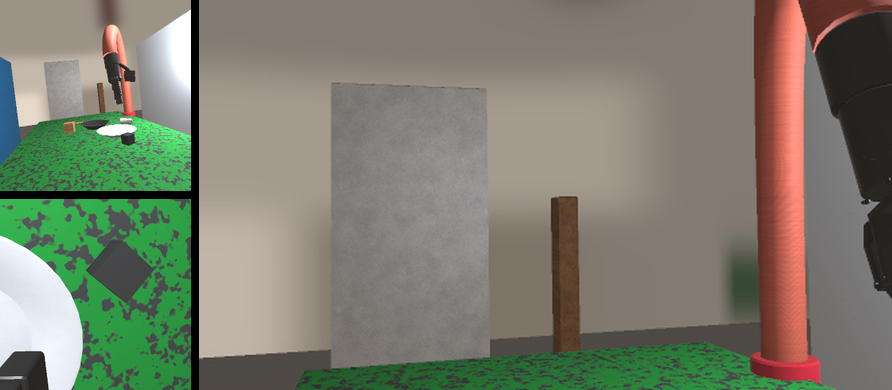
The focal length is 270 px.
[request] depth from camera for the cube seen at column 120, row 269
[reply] 199 mm.
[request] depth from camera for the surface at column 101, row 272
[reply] 197 mm.
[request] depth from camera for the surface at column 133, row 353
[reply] 252 mm.
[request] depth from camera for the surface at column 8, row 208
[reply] 209 mm.
